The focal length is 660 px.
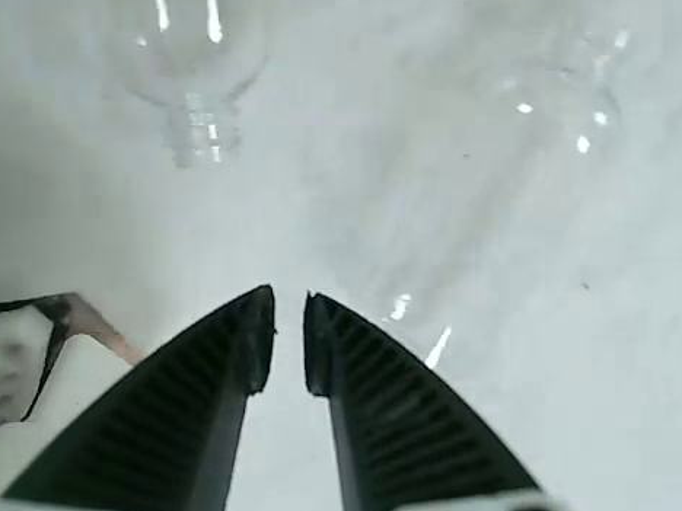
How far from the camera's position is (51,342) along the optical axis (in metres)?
0.21

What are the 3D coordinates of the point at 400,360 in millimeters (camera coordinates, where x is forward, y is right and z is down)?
(117, 10, 18)

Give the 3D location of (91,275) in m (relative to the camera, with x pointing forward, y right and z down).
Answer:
(0.206, -0.079, 0.006)

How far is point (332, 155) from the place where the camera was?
0.20 metres

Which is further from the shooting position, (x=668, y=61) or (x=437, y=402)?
(x=668, y=61)

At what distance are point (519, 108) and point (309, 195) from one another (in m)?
0.07

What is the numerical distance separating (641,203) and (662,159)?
1.5 cm

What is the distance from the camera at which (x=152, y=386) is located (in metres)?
0.10

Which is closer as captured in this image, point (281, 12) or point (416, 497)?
point (416, 497)

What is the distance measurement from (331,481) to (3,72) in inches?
6.91

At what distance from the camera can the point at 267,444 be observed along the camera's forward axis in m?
0.24

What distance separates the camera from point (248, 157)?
0.656 feet

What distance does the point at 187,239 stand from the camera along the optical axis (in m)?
0.21

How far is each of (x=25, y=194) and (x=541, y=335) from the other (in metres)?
0.18

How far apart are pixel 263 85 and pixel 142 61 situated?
0.04 meters

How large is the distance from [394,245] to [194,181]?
6.7cm

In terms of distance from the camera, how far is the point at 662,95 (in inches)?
8.38

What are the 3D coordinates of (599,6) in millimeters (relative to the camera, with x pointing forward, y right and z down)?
(200, 77, -74)

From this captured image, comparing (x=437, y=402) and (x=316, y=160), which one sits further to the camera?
(x=316, y=160)

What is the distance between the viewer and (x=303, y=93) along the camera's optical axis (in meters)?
0.20

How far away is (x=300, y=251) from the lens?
213 millimetres
